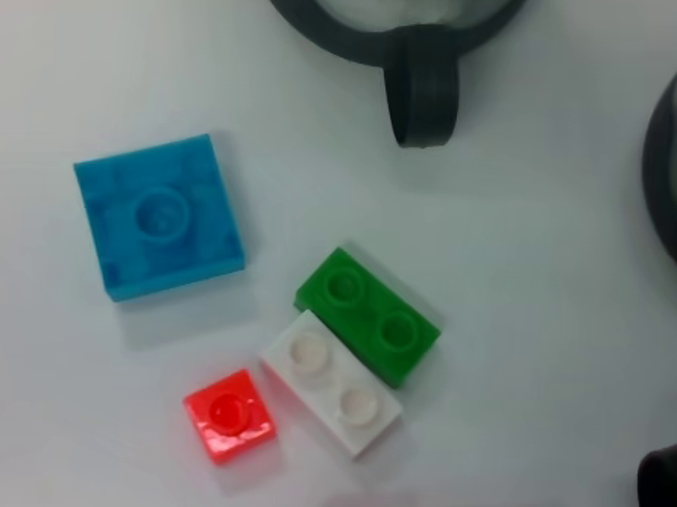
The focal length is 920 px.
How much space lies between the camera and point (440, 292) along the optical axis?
218mm

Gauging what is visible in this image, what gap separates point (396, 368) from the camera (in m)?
0.204

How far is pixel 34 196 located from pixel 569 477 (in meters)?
0.140

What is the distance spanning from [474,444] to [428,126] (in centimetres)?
7.3

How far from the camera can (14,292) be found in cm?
21.1

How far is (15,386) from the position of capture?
0.670 feet

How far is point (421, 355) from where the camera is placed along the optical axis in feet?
0.670

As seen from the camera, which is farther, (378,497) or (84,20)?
(84,20)

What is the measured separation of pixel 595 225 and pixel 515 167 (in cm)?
2.4

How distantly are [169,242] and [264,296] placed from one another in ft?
0.083

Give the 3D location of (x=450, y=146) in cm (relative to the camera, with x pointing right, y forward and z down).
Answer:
(2.8, 23.0, -2.7)

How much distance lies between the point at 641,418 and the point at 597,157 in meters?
0.066

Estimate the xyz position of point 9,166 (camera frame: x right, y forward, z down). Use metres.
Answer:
(-0.077, 0.221, -0.021)

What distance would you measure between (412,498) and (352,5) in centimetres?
11.0

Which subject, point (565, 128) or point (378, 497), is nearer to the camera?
point (378, 497)

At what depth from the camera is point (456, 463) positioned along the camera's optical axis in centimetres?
20.5

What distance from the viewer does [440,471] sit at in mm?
204

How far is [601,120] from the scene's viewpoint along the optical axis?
23.5cm

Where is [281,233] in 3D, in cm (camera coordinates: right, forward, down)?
(-1.4, 22.0, -0.5)

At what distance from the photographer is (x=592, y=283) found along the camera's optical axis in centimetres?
22.1
